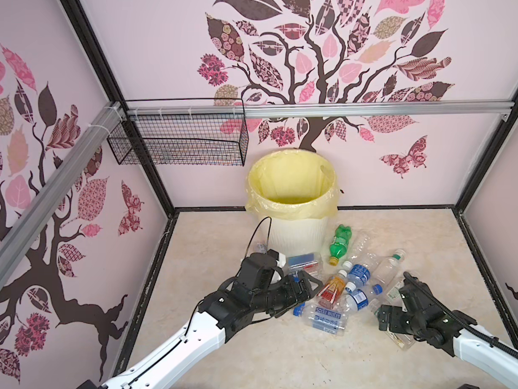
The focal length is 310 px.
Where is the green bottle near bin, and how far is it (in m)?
(342, 235), 1.093 m
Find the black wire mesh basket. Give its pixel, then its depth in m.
(124, 155), 0.900 m
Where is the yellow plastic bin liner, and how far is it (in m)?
(284, 184), 1.079 m
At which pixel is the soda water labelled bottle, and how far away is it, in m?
(327, 320), 0.874 m
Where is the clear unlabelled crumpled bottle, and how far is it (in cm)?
(360, 248), 104.7 cm
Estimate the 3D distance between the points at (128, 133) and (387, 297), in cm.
95.0
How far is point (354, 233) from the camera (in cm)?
115.3
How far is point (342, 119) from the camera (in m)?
1.00
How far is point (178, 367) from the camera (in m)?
0.47
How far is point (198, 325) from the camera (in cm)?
51.2
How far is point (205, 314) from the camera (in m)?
0.53
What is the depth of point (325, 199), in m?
0.86
